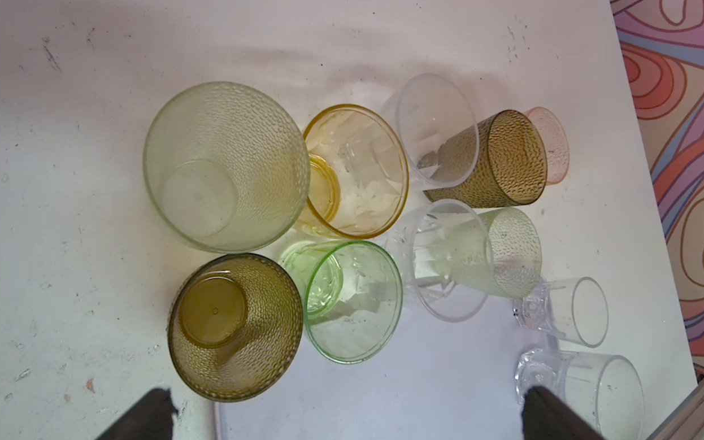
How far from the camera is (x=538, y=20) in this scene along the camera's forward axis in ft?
1.739

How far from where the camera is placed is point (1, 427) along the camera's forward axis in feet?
0.701

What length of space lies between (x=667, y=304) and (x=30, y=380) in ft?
2.686

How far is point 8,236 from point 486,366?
414mm

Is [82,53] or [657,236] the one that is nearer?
[82,53]

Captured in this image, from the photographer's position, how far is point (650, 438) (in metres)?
0.590

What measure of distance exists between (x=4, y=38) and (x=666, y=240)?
37.62 inches

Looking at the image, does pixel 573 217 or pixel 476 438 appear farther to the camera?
pixel 573 217

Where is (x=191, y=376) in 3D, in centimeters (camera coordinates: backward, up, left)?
(-20.6, -7.8, 8.6)

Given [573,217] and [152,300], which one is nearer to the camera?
[152,300]

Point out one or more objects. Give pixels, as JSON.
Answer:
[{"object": "pale frosted glass", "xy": [225, 166]}]

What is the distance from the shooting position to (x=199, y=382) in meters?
0.206

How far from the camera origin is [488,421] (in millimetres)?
402

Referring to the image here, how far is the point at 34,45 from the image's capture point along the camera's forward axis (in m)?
0.233

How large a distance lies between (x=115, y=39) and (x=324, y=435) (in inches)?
12.51

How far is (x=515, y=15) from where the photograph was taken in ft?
1.644

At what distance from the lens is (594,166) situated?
0.561 meters

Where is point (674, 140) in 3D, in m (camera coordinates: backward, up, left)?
(-0.677, 0.134, -0.574)
